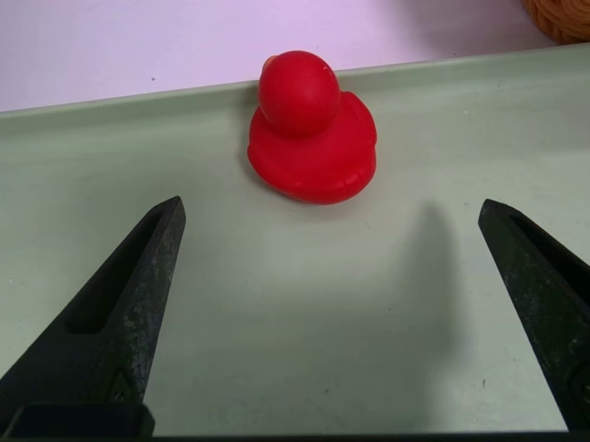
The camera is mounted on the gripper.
Measure the width of the red rubber duck from the image. Give it in cm. Answer in a sentence. The physical width of the red rubber duck comes out to 4.6 cm.
Give an estimate of the distance between the green tray @ x=33, y=196 and the red rubber duck @ x=310, y=134. Give it in cm. Answer in a sentence. The distance separating the green tray and the red rubber duck is roughly 11.5 cm.
Work out whether the green tray or the red rubber duck is the more distant one. Answer in a sentence. Of the green tray and the red rubber duck, the one with the larger depth is the green tray.
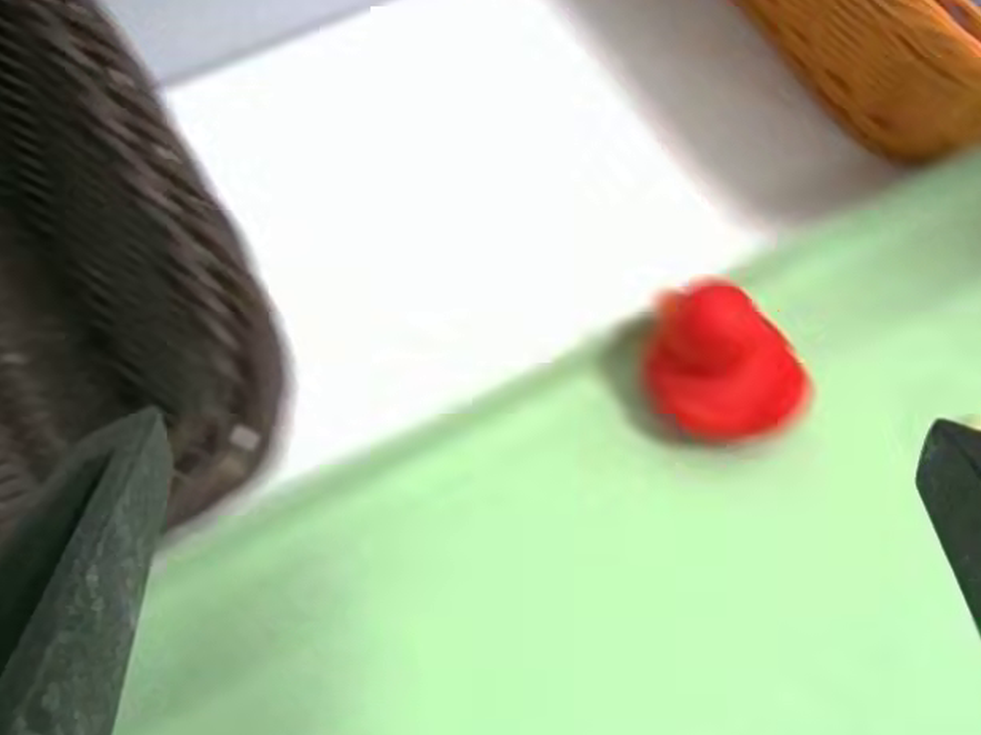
Measure the width of the duck from the image. Give it in cm. Answer in a sentence. The physical width of the duck comes out to 4.5 cm.
